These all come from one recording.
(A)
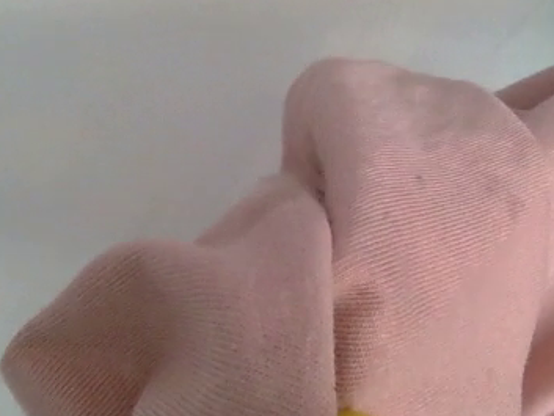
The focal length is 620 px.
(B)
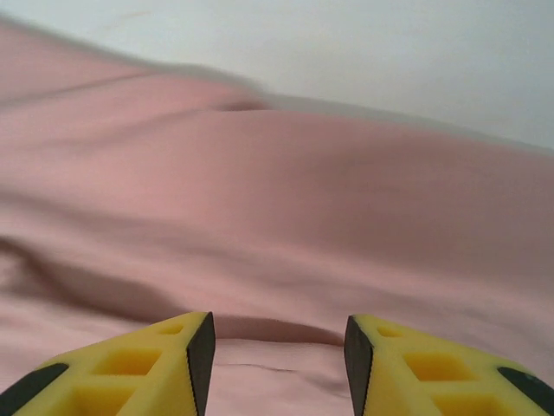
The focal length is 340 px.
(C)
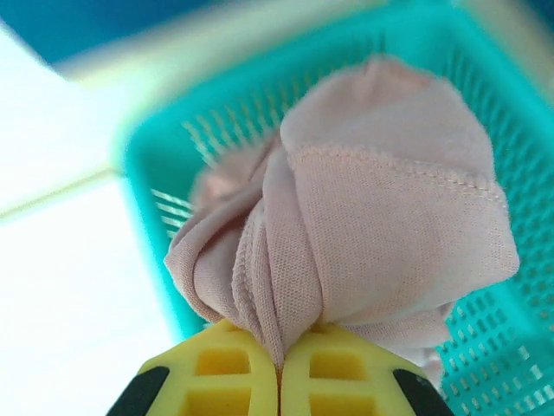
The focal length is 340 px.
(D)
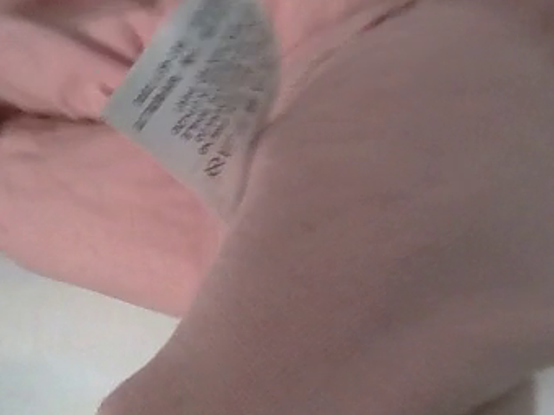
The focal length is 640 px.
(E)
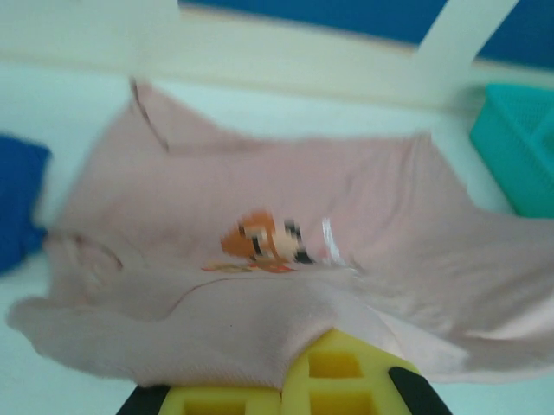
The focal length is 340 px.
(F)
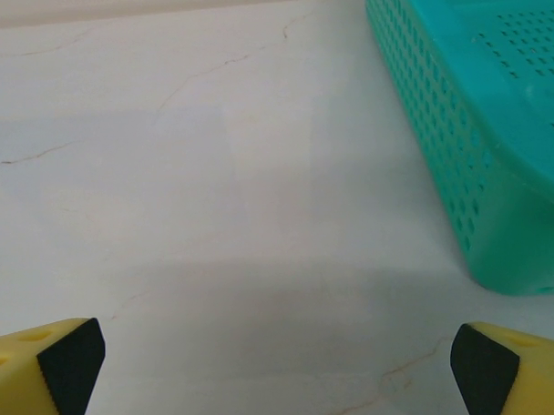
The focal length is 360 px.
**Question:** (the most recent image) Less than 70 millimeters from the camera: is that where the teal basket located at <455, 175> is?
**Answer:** No.

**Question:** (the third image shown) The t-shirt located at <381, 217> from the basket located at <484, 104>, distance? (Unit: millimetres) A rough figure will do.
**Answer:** 212 millimeters.

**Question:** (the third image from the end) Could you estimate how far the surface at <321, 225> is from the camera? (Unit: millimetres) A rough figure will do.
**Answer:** 90 millimeters.

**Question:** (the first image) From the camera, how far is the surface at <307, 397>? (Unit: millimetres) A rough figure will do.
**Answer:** 71 millimeters.

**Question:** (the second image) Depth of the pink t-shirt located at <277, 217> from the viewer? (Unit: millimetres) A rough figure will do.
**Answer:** 171 millimeters.

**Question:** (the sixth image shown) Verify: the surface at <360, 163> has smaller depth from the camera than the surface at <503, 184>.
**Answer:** No.

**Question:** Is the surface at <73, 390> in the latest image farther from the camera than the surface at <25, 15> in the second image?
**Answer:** No.

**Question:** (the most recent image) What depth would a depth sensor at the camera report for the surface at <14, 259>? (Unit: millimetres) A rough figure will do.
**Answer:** 196 millimeters.

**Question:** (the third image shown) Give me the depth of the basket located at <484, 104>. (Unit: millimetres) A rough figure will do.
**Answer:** 236 millimeters.

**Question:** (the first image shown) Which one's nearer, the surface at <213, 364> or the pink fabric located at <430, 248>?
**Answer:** The surface at <213, 364>.

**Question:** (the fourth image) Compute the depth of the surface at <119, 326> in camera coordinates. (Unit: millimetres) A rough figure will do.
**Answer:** 342 millimeters.

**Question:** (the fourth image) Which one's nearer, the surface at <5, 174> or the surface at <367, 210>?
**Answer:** The surface at <367, 210>.

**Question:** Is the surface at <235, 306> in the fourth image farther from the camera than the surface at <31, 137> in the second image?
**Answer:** No.

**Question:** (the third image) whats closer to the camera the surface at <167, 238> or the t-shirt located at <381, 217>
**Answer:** The t-shirt located at <381, 217>.

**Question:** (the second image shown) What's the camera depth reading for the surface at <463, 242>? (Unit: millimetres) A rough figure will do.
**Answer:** 161 millimeters.

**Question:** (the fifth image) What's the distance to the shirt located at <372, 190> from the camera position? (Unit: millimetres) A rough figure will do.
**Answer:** 554 millimeters.

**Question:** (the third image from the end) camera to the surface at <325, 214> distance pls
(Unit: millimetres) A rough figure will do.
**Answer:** 92 millimeters.

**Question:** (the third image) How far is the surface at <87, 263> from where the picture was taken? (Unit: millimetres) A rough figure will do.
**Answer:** 316 millimeters.

